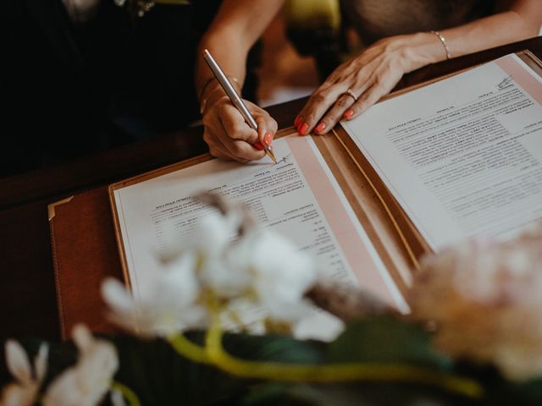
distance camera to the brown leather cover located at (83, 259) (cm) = 53.2
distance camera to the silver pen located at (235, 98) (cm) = 58.7
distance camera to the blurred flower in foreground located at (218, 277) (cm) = 30.0
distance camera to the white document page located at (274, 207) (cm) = 52.8
